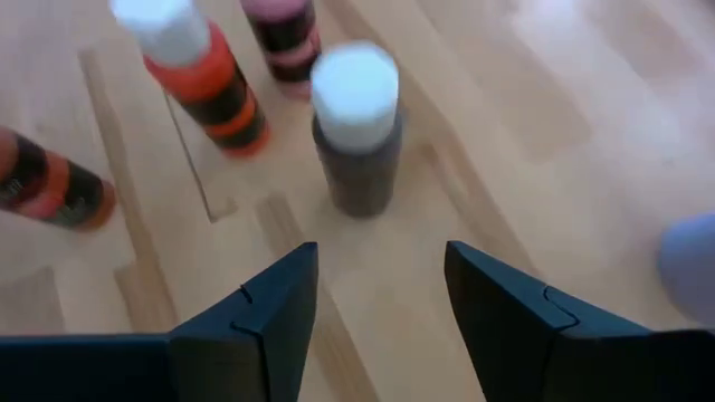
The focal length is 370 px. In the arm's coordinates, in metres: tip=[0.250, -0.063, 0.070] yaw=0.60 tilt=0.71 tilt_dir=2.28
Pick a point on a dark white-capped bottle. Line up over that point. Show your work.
Dark white-capped bottle: at (358, 128)
Going straight down, the gripper lands at: (390, 287)
Error right in the picture: about -0.009 m
Error up in the picture: about 0.036 m
Picture right, in the arm's axes = (cos(yaw), sin(yaw)) = (cos(0.60), sin(0.60)) = (0.825, 0.565)
Picture up, in the arm's axes = (-sin(yaw), cos(yaw)) = (-0.565, 0.825)
Move = error right * picture right + error up * picture up = -0.009 * (0.825, 0.565) + 0.036 * (-0.565, 0.825) = (-0.028, 0.025) m
New position = tip + move = (0.250, -0.063) + (-0.028, 0.025) = (0.222, -0.038) m
Distance to move = sqrt((-0.028)^2 + 0.025^2) = 0.038 m
Lined up before the move (within 0.02 m)? 0.038 >= 0.02, so no
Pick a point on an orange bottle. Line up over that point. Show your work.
Orange bottle: at (207, 72)
Going straight down, the gripper lands at: (390, 287)
Error right in the picture: about -0.070 m
Error up in the picture: about 0.076 m
Picture right, in the arm's axes = (cos(yaw), sin(yaw)) = (cos(0.60), sin(0.60)) = (0.825, 0.565)
Picture up, in the arm's axes = (-sin(yaw), cos(yaw)) = (-0.565, 0.825)
Move = error right * picture right + error up * picture up = -0.070 * (0.825, 0.565) + 0.076 * (-0.565, 0.825) = (-0.101, 0.023) m
New position = tip + move = (0.250, -0.063) + (-0.101, 0.023) = (0.149, -0.040) m
Distance to move = sqrt((-0.101)^2 + 0.023^2) = 0.104 m
Lined up before the move (within 0.02 m)? 0.104 >= 0.02, so no
